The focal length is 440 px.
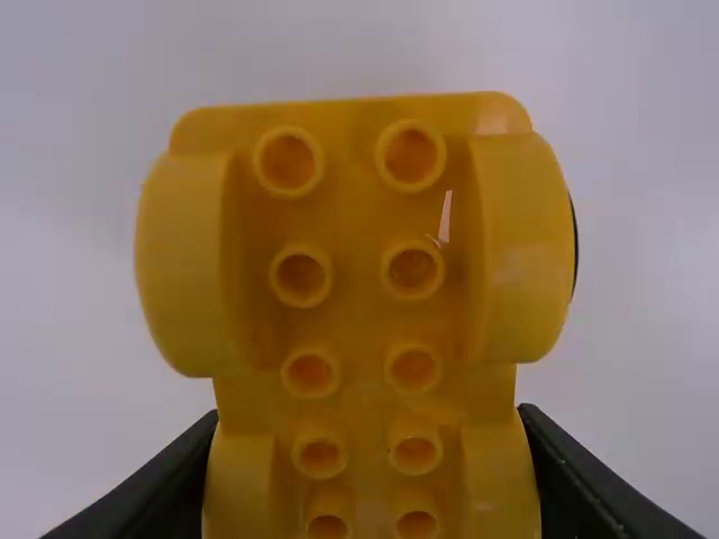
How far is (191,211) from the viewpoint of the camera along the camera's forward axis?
0.057 meters

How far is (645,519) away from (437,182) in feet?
0.166

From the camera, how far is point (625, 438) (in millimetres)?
192

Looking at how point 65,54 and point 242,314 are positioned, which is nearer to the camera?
point 242,314

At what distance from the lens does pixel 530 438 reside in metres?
0.077

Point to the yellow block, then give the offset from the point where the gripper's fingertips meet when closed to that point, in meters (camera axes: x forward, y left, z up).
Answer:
[351, 264], offset (-0.027, 0.003, 0.036)

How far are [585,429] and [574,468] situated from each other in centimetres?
14.9

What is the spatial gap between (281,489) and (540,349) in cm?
4.9

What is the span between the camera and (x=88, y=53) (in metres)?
0.146

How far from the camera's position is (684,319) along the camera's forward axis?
167mm

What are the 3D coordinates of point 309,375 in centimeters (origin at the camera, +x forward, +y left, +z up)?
(7.2, 1.0, -1.7)

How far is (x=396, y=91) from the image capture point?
14.3 cm

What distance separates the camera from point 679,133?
0.140m

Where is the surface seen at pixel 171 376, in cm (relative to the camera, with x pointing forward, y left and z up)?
(19.9, 9.0, -4.7)

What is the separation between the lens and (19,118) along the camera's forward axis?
15.7cm

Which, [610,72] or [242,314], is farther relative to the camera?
[610,72]

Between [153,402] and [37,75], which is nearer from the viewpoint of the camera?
[37,75]

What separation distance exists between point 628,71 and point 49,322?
245mm
